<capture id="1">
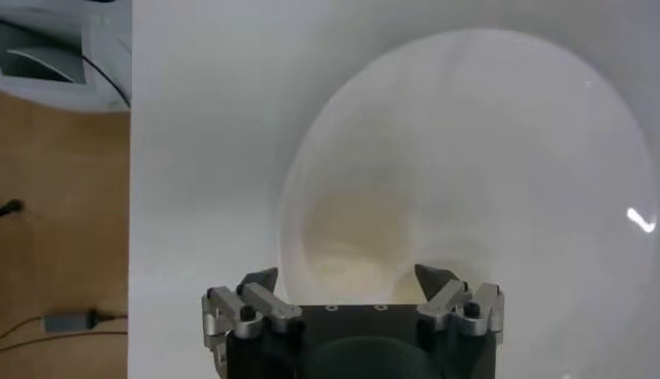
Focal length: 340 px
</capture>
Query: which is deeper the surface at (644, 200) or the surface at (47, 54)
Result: The surface at (47, 54).
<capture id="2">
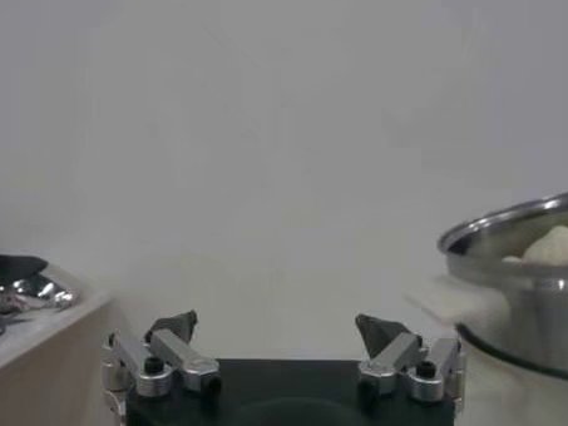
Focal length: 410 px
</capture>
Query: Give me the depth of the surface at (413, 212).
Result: 25.2in.
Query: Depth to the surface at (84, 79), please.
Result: 26.0in.
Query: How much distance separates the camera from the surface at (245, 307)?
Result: 26.2in.
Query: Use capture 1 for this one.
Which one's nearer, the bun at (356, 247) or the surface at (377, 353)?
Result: The surface at (377, 353).
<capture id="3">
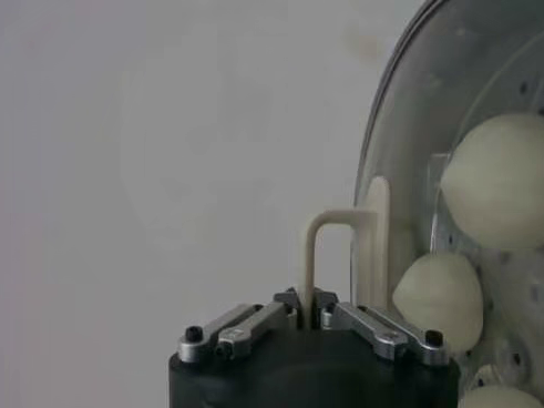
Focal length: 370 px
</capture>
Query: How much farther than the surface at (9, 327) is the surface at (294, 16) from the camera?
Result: 4.2in.
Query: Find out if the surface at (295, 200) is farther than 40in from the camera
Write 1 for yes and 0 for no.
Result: 0
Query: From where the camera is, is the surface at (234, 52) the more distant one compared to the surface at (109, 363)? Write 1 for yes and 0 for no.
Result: 1
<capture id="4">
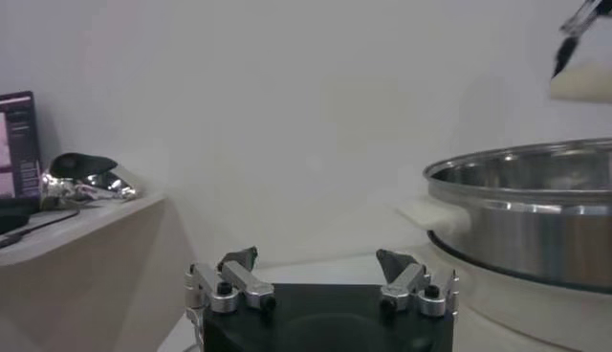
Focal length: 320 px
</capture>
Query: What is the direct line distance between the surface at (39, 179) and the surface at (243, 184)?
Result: 16.6in.
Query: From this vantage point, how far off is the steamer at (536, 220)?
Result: 9.0in.
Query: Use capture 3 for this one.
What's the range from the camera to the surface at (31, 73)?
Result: 20.5in.
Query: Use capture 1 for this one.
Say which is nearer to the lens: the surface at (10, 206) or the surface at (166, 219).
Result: The surface at (166, 219).
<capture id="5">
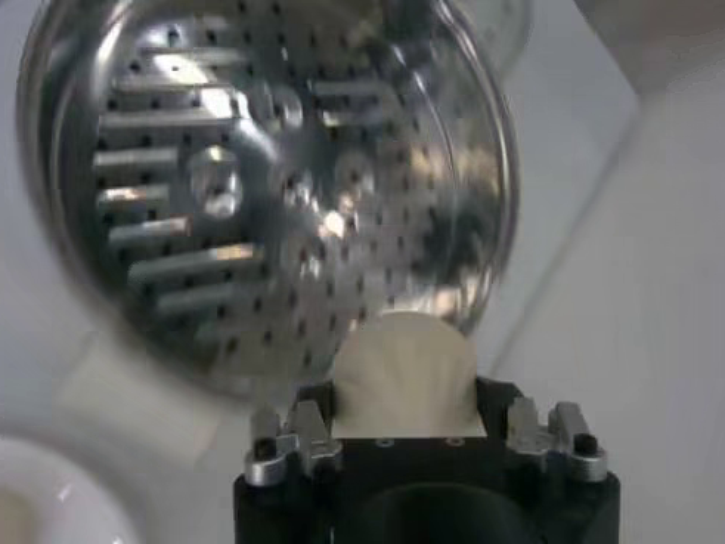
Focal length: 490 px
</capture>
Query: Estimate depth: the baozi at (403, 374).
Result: 8.4in.
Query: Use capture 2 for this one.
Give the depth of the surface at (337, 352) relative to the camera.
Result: 25.9in.
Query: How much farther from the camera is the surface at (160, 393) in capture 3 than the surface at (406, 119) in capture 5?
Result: 3.9in.
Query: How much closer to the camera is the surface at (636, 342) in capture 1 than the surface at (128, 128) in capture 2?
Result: 13.6in.
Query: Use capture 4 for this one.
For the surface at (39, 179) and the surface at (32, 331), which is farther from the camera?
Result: The surface at (32, 331).
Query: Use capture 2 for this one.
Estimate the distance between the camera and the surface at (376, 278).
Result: 25.6in.
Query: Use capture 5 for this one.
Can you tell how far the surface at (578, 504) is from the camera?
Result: 5.2in.
